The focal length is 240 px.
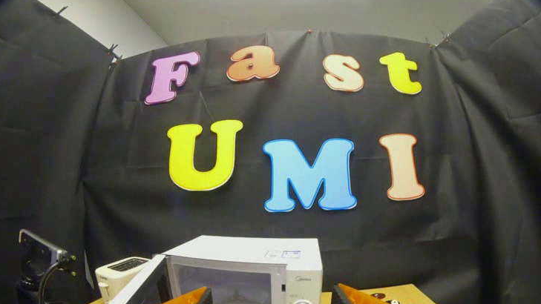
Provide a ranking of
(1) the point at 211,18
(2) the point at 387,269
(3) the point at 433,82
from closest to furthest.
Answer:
(2) the point at 387,269
(3) the point at 433,82
(1) the point at 211,18

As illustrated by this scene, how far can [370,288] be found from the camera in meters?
0.715

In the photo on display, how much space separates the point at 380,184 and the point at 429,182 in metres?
0.229

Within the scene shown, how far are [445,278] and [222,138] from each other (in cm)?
115.8

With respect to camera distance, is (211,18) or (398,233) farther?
(211,18)

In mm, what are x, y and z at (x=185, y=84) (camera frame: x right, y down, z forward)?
(-391, -376, 1034)

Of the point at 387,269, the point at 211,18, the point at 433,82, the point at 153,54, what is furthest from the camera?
the point at 211,18

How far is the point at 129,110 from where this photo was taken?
1.015 metres

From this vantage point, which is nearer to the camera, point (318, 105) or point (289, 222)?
point (289, 222)

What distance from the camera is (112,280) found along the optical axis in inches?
17.63

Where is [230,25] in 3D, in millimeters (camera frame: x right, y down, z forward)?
(-415, -1568, 2204)

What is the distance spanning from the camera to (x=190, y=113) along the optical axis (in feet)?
3.215

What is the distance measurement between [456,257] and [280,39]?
138.7cm

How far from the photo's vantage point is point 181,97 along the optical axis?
1009mm

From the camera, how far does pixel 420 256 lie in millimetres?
722

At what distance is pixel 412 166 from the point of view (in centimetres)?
84.4

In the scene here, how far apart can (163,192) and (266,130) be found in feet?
1.659

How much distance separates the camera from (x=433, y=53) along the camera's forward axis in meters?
0.983

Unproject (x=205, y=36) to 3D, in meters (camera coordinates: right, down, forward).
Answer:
(-0.708, -1.515, 2.342)

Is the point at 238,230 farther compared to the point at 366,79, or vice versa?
the point at 366,79

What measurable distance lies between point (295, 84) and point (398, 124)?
47.2 cm

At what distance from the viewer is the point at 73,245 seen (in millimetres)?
736

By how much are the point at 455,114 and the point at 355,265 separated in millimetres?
894
